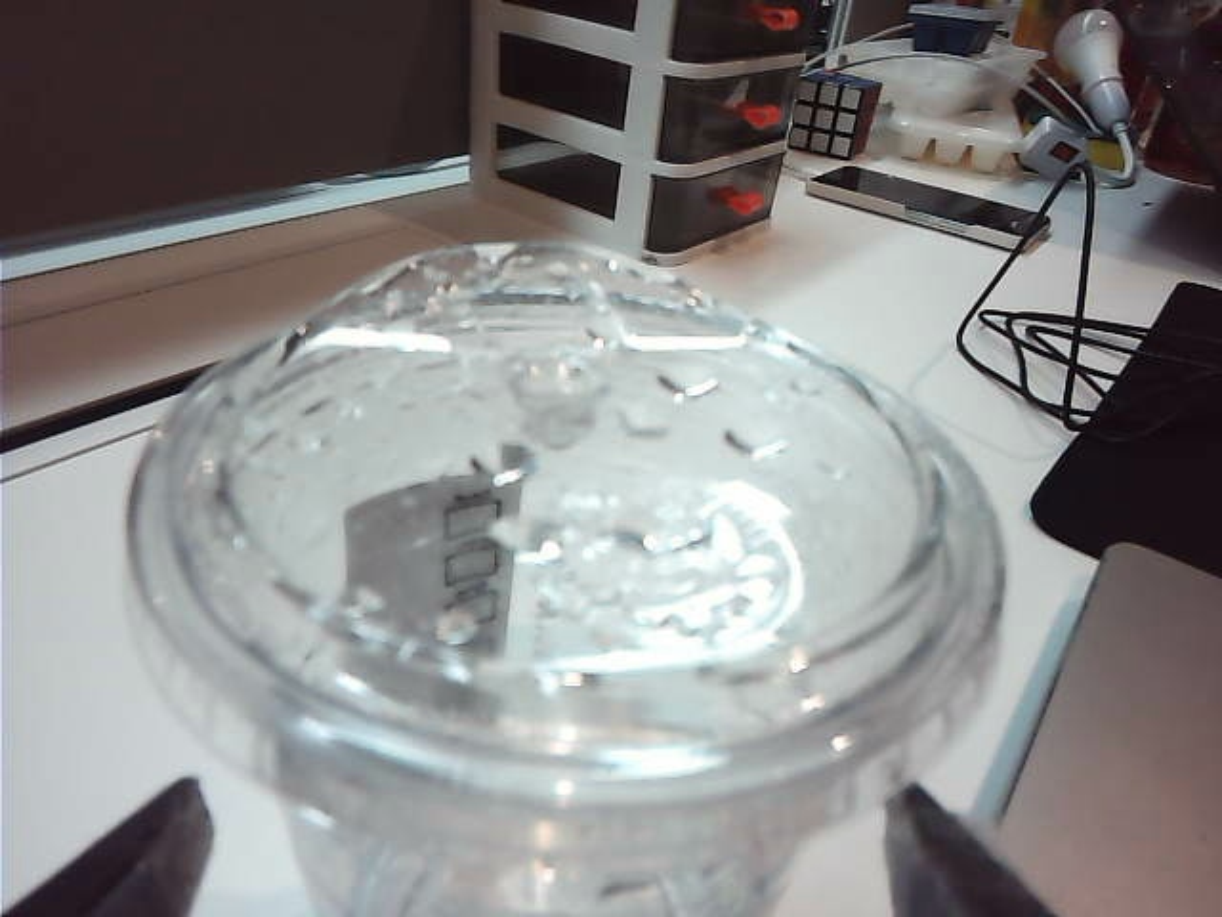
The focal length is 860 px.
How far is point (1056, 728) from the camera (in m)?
0.21
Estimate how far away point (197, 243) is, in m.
0.45
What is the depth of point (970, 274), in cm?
54.0
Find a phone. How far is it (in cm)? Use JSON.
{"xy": [986, 220], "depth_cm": 60.6}
